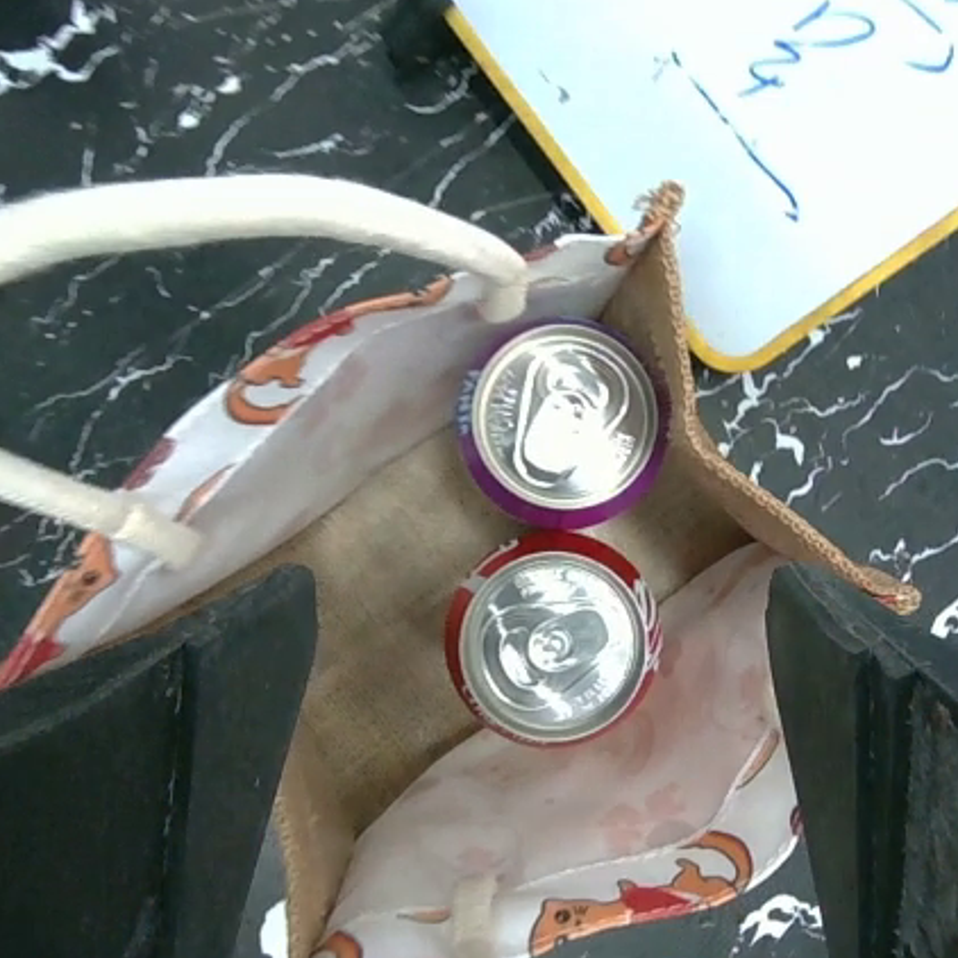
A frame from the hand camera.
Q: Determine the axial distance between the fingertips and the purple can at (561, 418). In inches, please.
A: 4
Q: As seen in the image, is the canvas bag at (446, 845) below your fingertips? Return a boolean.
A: True
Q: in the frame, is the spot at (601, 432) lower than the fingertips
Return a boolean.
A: False
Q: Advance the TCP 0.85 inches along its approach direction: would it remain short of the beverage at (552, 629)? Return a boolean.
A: True
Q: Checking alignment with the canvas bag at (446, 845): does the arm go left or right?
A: left
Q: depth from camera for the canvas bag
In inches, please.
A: 11
